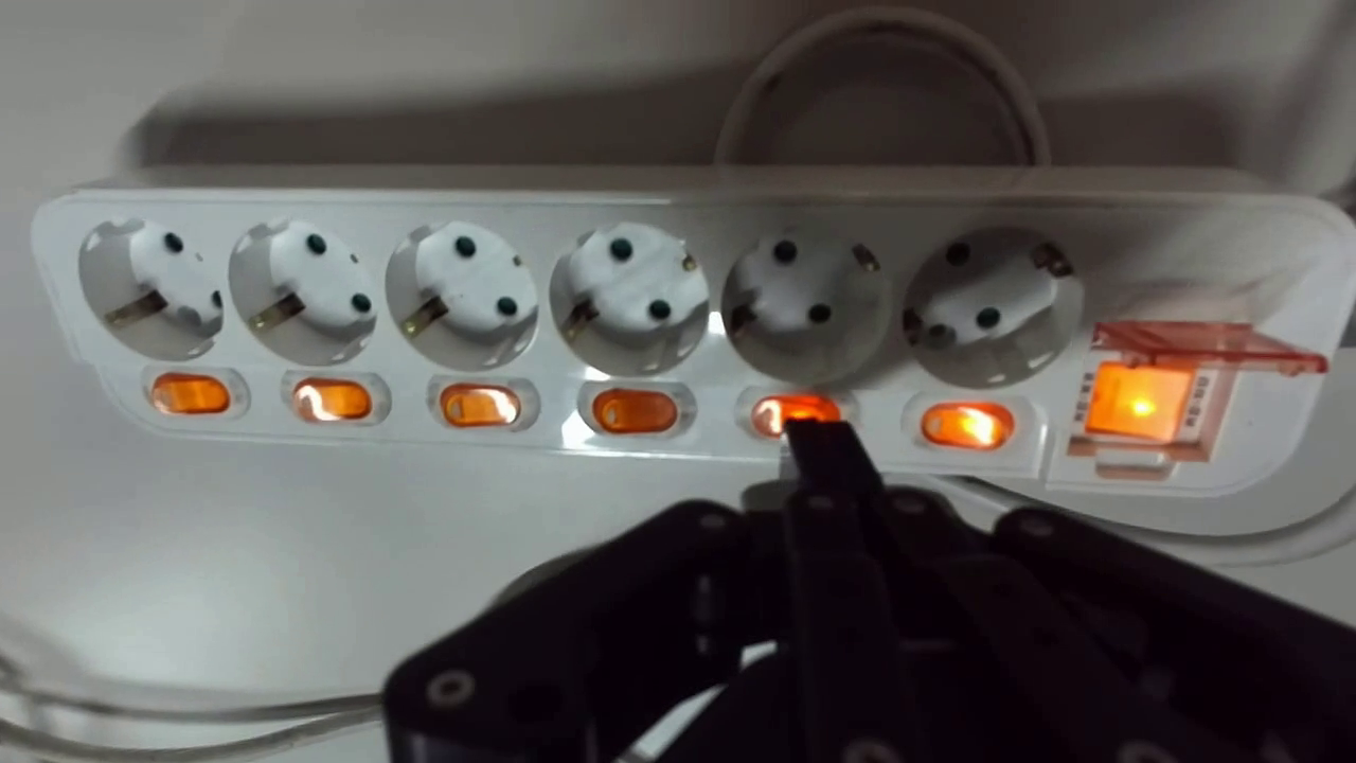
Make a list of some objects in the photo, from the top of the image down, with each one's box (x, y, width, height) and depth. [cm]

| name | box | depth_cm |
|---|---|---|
| white power strip | [33, 167, 1323, 330] | 17.5 |
| white cable | [909, 475, 447, 93] | 23.9 |
| white cable | [0, 679, 380, 45] | 32.3 |

